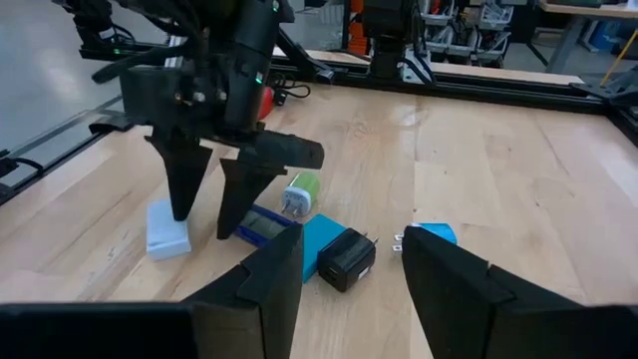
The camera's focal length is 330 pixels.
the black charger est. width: 3.4 cm.
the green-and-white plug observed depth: 31.4 cm.
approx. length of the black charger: 4.9 cm.
